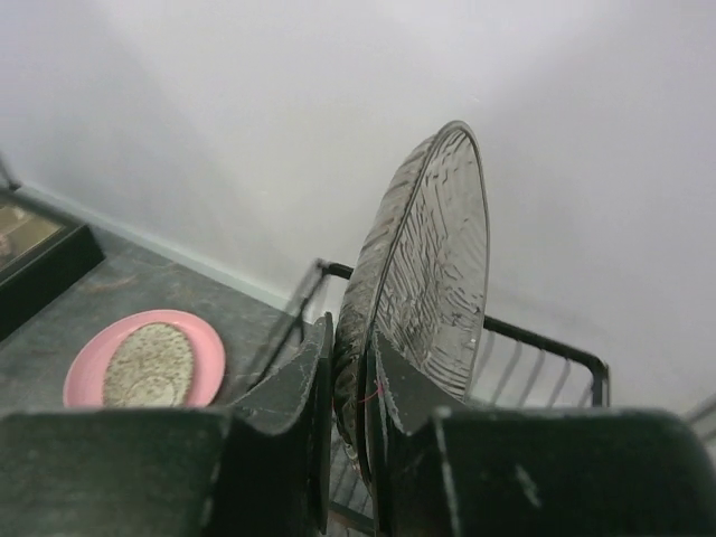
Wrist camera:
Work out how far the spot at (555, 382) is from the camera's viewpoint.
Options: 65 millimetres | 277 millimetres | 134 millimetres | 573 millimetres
573 millimetres
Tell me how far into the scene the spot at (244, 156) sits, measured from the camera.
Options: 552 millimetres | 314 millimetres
552 millimetres
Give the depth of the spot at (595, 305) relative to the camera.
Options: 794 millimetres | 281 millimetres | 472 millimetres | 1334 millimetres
472 millimetres
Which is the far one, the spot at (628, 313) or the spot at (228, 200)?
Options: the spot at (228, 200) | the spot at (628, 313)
the spot at (228, 200)
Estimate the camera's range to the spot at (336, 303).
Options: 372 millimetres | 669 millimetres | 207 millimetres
669 millimetres
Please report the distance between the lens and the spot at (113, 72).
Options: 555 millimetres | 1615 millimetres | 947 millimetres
555 millimetres
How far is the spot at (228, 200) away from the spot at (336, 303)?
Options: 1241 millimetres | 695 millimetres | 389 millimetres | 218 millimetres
218 millimetres
